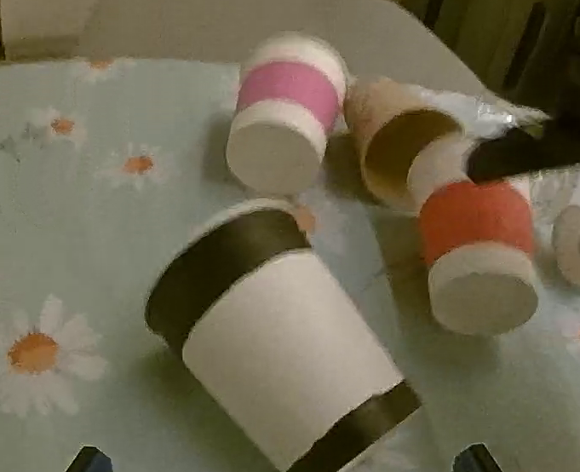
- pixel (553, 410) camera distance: 9.1 inches
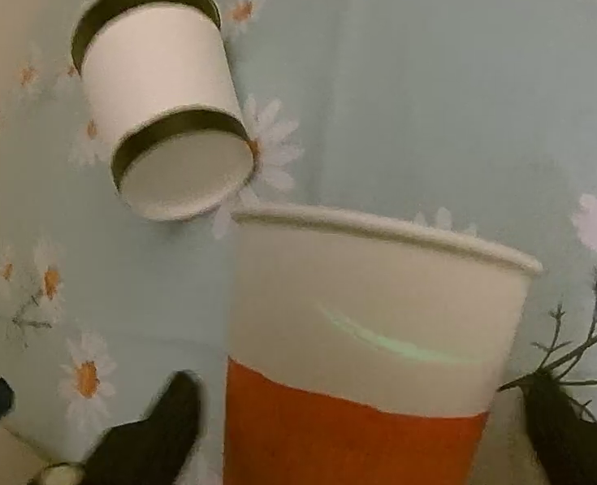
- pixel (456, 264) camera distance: 3.3 inches
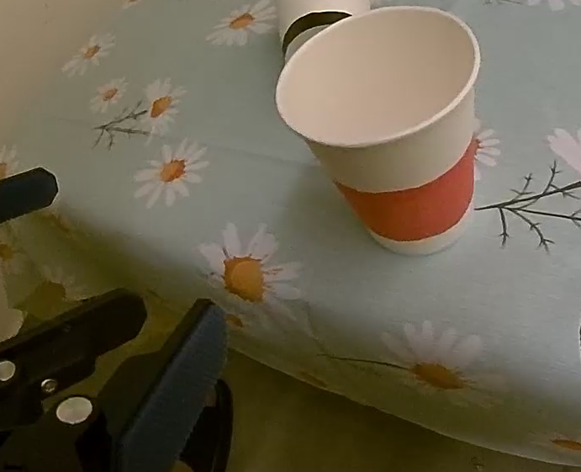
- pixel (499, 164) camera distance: 9.4 inches
